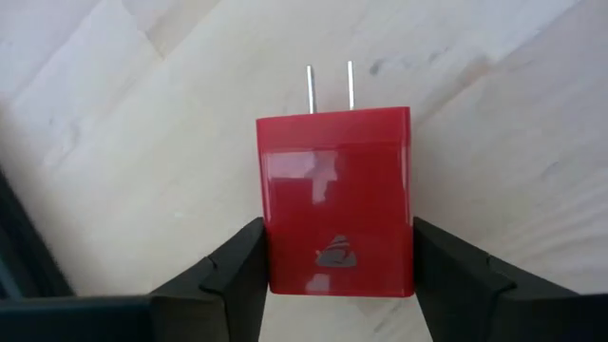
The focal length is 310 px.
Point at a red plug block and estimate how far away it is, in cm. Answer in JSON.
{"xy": [334, 214], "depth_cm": 9.0}
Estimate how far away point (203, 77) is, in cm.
13.7
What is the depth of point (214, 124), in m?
0.137
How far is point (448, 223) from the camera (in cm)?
11.5
